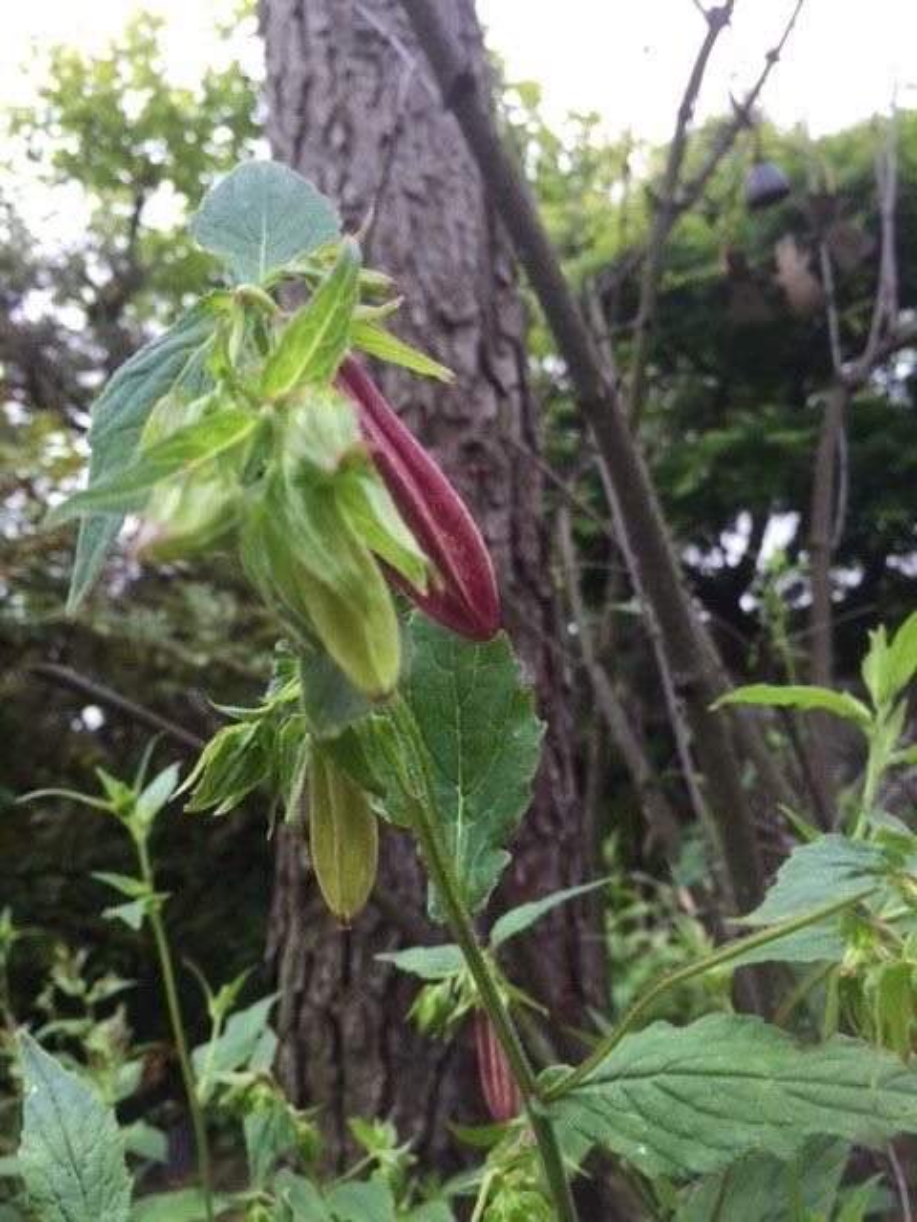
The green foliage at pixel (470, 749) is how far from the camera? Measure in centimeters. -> Approx. 37.4 centimeters.
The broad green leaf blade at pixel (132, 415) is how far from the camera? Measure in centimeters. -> Approx. 31.0 centimeters.
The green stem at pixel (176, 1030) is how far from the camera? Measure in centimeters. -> Approx. 54.1 centimeters.
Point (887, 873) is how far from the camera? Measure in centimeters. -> Approx. 34.1 centimeters.
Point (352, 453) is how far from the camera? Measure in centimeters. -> Approx. 27.3 centimeters.
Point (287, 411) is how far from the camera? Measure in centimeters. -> Approx. 28.1 centimeters.
